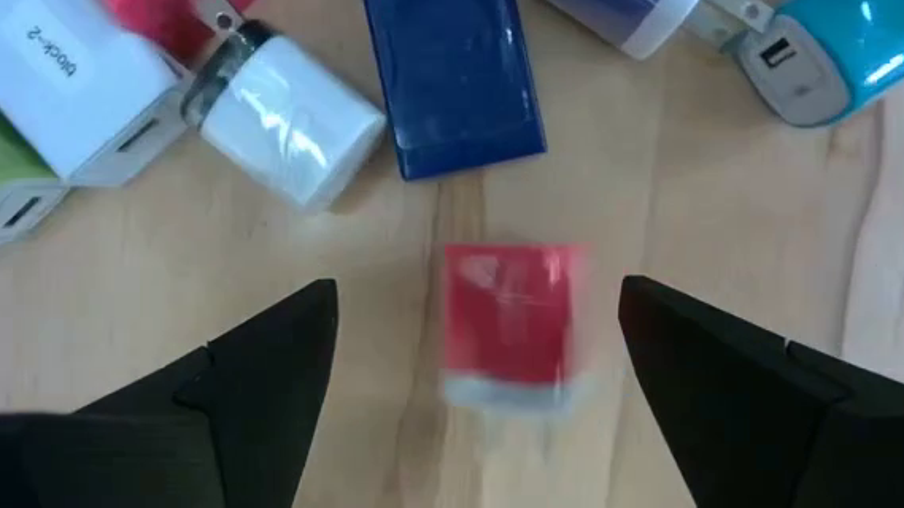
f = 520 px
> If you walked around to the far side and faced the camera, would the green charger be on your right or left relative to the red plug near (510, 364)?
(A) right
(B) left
A
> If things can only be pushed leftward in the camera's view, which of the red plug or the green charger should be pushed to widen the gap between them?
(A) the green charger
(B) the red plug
A
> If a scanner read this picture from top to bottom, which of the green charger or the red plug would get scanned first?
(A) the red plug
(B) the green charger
B
